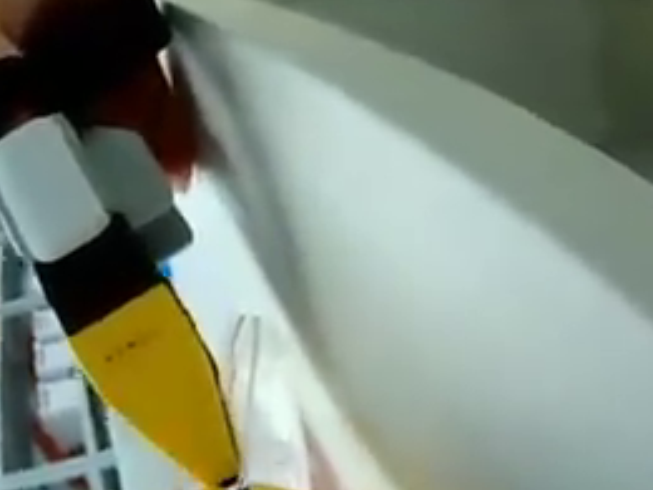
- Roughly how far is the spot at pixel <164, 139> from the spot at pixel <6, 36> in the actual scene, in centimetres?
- Roughly 6.7 centimetres.
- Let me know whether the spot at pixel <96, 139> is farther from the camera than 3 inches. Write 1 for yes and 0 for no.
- 1
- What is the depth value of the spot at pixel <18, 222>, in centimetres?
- The depth is 12.6 centimetres.
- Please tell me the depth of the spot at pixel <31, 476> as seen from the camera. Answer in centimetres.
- Approximately 241.6 centimetres.
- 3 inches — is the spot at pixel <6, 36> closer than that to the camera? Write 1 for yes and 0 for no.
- 0
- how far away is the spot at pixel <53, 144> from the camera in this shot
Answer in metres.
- Around 0.129 metres.
